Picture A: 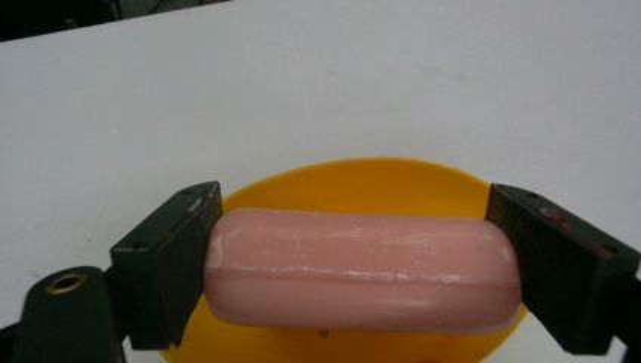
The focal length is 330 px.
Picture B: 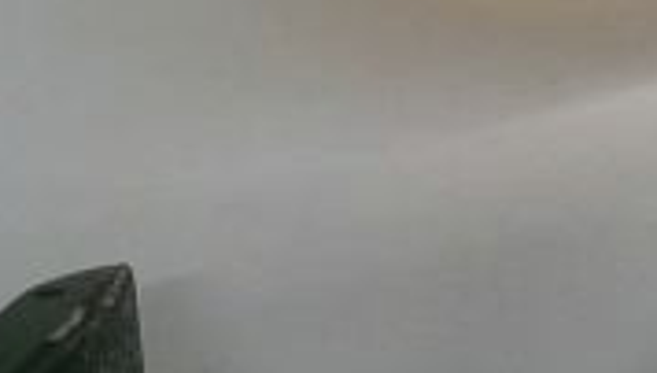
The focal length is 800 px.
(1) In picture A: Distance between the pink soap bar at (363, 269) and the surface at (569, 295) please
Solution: That's roughly 42 mm.
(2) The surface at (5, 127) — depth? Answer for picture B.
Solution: It's 130 mm away.
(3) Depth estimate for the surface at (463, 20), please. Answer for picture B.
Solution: Around 135 mm.
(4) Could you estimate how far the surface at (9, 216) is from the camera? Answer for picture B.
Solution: It's roughly 121 mm from the lens.
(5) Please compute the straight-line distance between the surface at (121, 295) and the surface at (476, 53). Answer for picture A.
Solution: Around 247 mm.
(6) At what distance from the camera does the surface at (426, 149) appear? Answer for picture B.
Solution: I'd say 121 mm.
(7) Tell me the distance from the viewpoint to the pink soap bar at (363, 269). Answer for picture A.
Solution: Somewhere near 73 mm.
